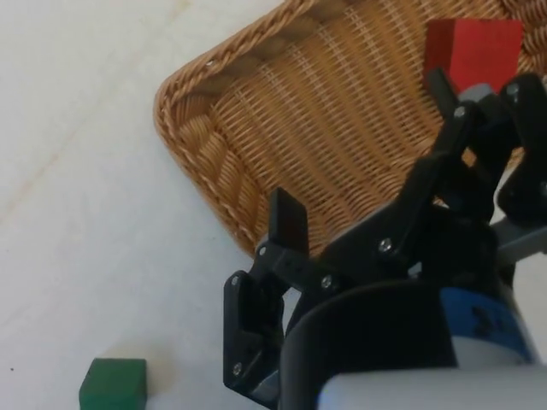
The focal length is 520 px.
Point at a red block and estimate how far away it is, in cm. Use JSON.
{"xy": [473, 52], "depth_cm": 35.7}
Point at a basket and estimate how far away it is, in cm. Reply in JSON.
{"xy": [196, 136], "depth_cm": 38.8}
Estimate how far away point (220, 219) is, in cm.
39.3
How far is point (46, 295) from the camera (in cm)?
47.3
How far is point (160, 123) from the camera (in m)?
0.36
